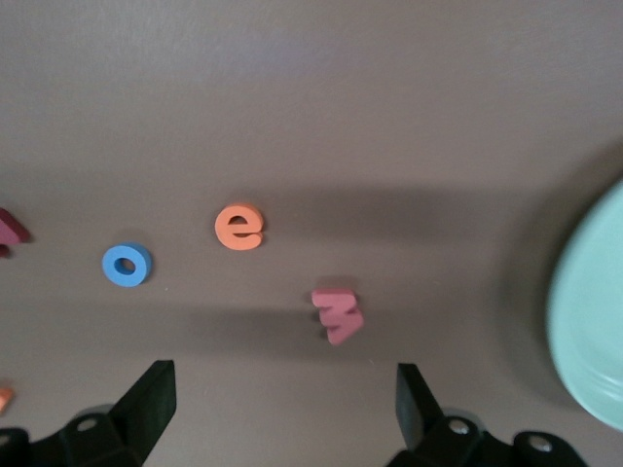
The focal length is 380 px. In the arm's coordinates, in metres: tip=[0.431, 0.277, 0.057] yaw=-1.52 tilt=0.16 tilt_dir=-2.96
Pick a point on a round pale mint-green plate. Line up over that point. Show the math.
Round pale mint-green plate: pixel (585, 301)
Where the gripper would land: (292, 305)
Gap right in the picture ~ 0.175 m
Gap up in the picture ~ 0.002 m
Picture right, in the arm's axes = (cos(yaw), sin(yaw)) = (cos(-1.52), sin(-1.52)) = (0.051, -0.999)
Picture up, in the arm's axes = (-sin(yaw), cos(yaw)) = (0.999, 0.051)
Move = gap right * picture right + gap up * picture up = 0.175 * (0.051, -0.999) + 0.002 * (0.999, 0.051) = (0.011, -0.175) m
New position = tip + move = (0.431, 0.277) + (0.011, -0.175) = (0.442, 0.102) m
Distance to move = sqrt(0.011**2 + (-0.175)**2) = 0.175 m
Lined up already (within 0.02 m)? 0.175 >= 0.02, so no
